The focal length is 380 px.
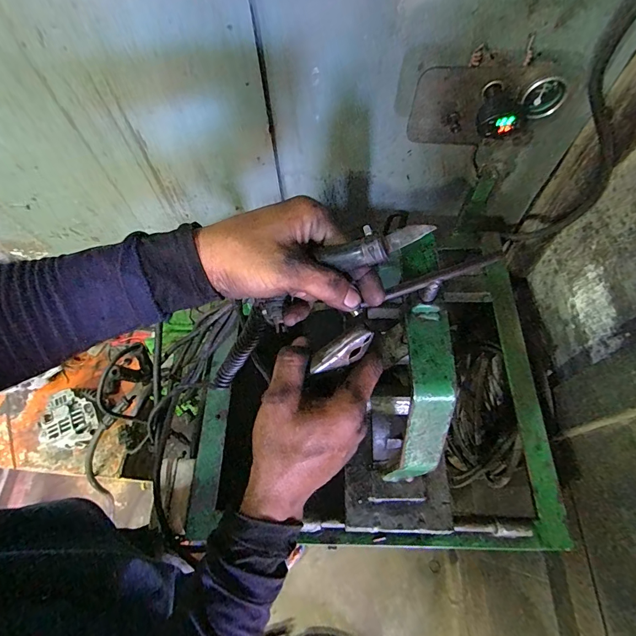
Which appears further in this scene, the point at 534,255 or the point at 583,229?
the point at 534,255

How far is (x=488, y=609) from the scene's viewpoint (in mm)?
1065

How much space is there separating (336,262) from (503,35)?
43.2cm

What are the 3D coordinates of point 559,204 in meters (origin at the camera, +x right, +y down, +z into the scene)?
(0.464, -0.218, 0.722)

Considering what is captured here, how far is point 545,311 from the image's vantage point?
786mm

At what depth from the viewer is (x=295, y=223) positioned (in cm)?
27.0

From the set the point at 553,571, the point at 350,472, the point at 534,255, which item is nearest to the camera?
the point at 350,472

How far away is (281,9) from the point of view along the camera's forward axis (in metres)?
0.460

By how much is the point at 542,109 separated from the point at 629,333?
0.347 meters

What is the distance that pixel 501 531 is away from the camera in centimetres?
49.0

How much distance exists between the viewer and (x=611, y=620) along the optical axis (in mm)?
568

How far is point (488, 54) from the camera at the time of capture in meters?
0.480

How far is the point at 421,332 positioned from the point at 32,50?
0.617 meters

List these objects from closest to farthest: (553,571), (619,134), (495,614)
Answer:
(619,134)
(553,571)
(495,614)

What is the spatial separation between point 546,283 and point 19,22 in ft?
3.113

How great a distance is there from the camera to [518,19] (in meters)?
0.458

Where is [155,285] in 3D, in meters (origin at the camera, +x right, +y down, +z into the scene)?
(-0.116, -0.023, 0.268)

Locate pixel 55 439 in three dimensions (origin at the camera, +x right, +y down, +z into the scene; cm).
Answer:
(-56.6, 26.3, 81.3)

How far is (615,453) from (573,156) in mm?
491

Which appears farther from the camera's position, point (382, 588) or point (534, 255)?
point (382, 588)

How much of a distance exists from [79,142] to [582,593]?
1.096 metres

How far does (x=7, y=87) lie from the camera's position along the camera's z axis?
54.2cm

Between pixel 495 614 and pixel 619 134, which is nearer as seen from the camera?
pixel 619 134
